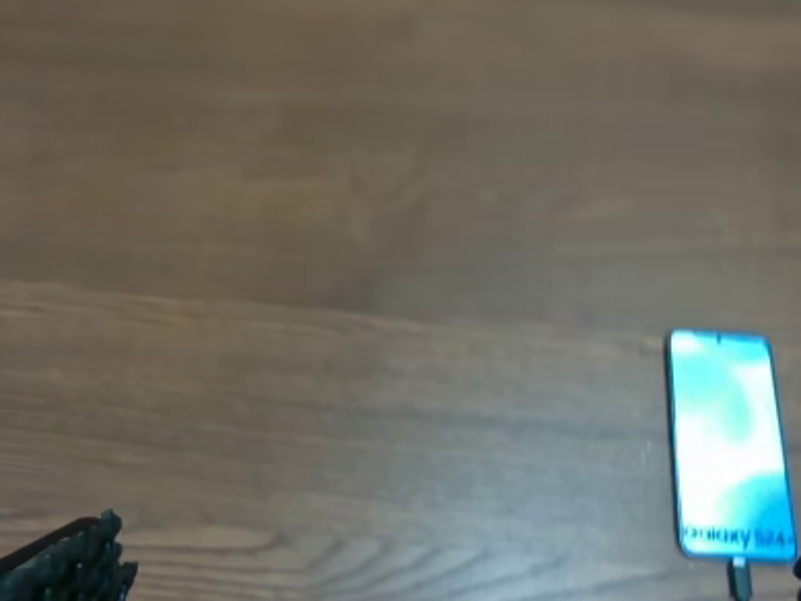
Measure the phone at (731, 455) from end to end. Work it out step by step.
Physical span ~ 15.8 cm
Endpoints: (723, 331), (738, 557)
Span in pixels = sqrt((738 - 723)**2 + (557 - 331)**2) = 226 px
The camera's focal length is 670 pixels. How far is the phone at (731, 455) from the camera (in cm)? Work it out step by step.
Depth = focal length * physical span / span in pixels = 670 * 15.8 / 226 = 46.8 cm
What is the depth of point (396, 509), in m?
0.438
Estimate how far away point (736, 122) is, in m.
0.594
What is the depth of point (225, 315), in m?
0.496
